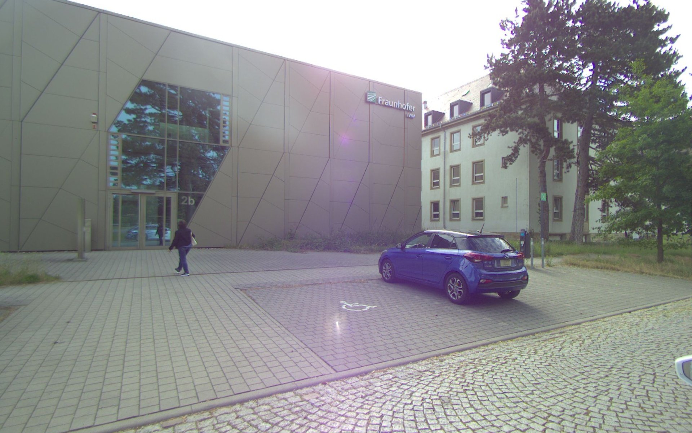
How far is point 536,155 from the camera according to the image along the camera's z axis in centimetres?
2619

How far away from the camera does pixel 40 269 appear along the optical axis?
28.2ft

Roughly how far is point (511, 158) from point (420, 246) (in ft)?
80.9

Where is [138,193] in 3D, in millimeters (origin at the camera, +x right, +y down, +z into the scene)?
(-9364, -1108, 15812)

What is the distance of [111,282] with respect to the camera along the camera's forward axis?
26.9 ft

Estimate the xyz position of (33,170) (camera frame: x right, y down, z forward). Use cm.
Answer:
(-1244, -186, 1400)

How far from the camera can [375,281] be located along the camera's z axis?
9.45m

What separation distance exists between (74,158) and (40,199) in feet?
6.43

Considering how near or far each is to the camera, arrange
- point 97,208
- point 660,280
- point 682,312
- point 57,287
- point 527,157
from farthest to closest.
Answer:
1. point 527,157
2. point 97,208
3. point 660,280
4. point 57,287
5. point 682,312

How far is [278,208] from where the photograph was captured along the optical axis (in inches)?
749

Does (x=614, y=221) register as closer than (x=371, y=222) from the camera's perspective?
Yes

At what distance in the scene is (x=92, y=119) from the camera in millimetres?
14952

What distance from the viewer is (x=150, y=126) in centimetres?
3690

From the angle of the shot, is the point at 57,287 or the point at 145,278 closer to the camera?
the point at 57,287

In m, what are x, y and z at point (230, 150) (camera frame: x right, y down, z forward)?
(-5.91, -3.30, 17.77)

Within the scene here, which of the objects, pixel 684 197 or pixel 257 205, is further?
pixel 257 205

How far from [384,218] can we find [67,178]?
1604cm

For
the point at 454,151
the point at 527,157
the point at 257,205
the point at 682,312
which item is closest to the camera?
the point at 682,312

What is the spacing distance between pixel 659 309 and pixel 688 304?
103 cm

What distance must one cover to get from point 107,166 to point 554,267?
1846cm

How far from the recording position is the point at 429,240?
329 inches

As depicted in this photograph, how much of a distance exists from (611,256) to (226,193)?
59.8 ft

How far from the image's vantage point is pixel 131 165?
3680cm
